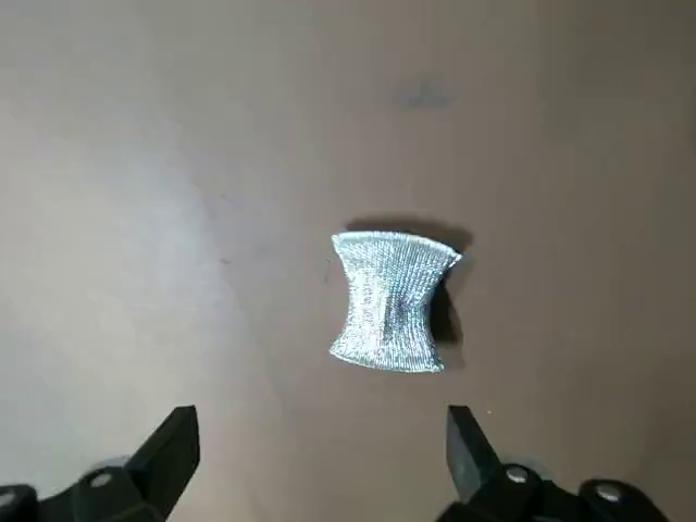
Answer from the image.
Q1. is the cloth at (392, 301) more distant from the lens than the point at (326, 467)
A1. no

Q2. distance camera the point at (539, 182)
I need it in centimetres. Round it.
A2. about 29 cm

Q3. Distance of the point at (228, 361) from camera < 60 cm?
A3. yes

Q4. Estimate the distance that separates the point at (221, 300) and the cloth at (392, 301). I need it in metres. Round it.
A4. about 0.15 m

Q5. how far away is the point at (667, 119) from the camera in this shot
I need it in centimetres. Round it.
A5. about 26 cm

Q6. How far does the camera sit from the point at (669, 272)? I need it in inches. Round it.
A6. about 12 in

